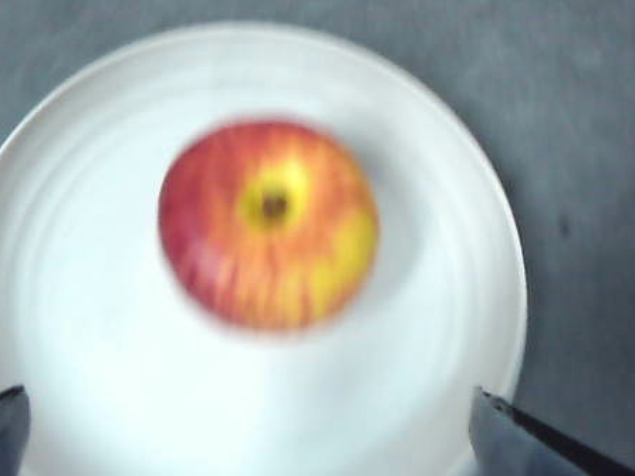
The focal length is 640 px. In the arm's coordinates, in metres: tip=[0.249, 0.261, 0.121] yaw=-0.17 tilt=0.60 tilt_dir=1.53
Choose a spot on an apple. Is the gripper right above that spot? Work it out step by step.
Apple: pixel (270, 222)
Spot straight below the gripper: (286, 413)
Offset right in the image ~ -0.002 m
Offset up in the image ~ 0.052 m
Image right, in the arm's axes = (cos(yaw), sin(yaw)) = (cos(-0.17), sin(-0.17)) = (0.986, -0.169)
Image up, in the arm's axes = (-sin(yaw), cos(yaw)) = (0.169, 0.986)
Move = offset right * image right + offset up * image up = -0.002 * (0.986, -0.169) + 0.052 * (0.169, 0.986) = (0.007, 0.052) m
New position = tip + move = (0.249, 0.261) + (0.007, 0.052) = (0.256, 0.313) m
Length of the move = sqrt(0.007**2 + 0.052**2) = 0.052 m
Lined up (within 0.02 m)? 0.052 >= 0.02, so no
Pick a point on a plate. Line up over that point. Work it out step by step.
Plate: pixel (201, 452)
Spot straight below the gripper: (286, 413)
Offset right in the image ~ -0.032 m
Offset up in the image ~ -0.015 m
Image right, in the arm's axes = (cos(yaw), sin(yaw)) = (cos(-0.17), sin(-0.17)) = (0.986, -0.169)
Image up, in the arm's axes = (-sin(yaw), cos(yaw)) = (0.169, 0.986)
Move = offset right * image right + offset up * image up = -0.032 * (0.986, -0.169) + (-0.015) * (0.169, 0.986) = (-0.034, -0.009) m
New position = tip + move = (0.249, 0.261) + (-0.034, -0.009) = (0.215, 0.252) m
Length of the move = sqrt((-0.034)**2 + (-0.009)**2) = 0.035 m
Lined up before moving (within 0.02 m)? 0.035 >= 0.02, so no
